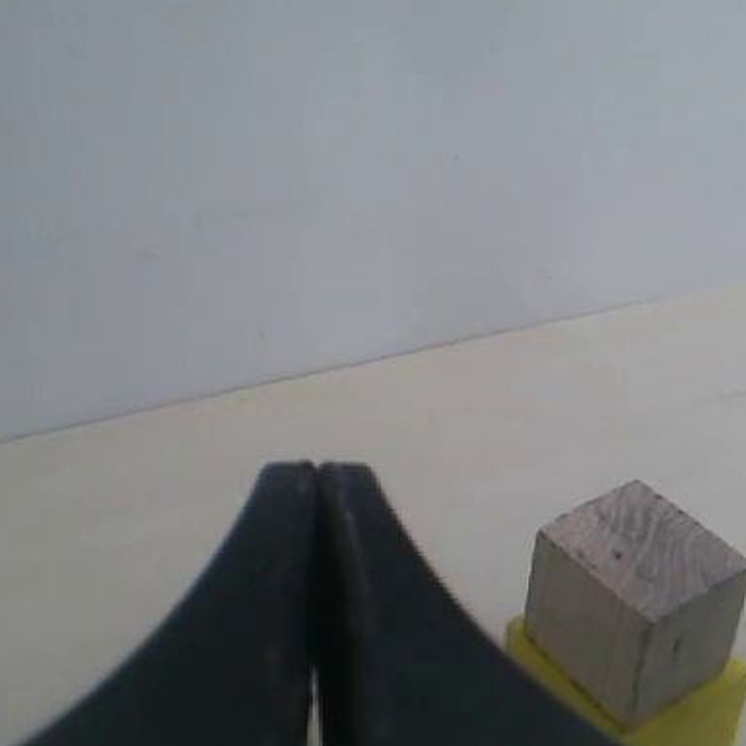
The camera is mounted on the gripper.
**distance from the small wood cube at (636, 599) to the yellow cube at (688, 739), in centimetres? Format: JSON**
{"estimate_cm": 7.4}

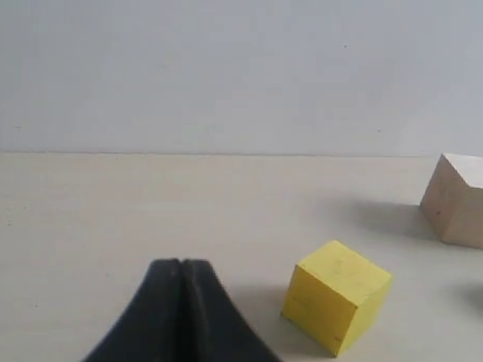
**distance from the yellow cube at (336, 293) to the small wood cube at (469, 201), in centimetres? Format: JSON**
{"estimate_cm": 25.0}

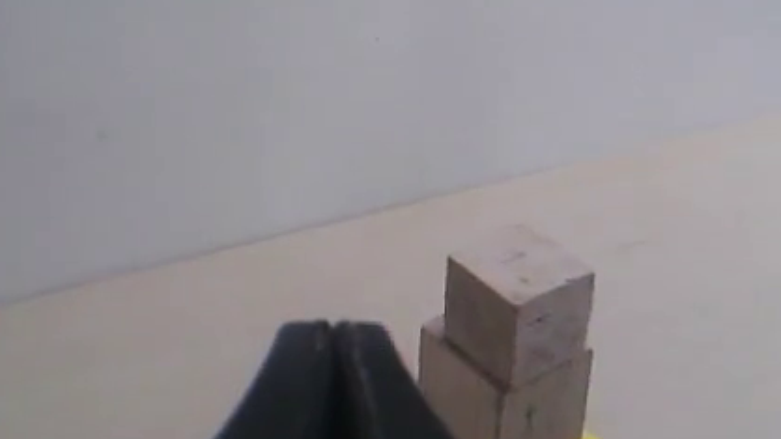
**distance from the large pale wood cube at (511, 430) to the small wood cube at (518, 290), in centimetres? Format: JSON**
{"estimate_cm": 5.8}

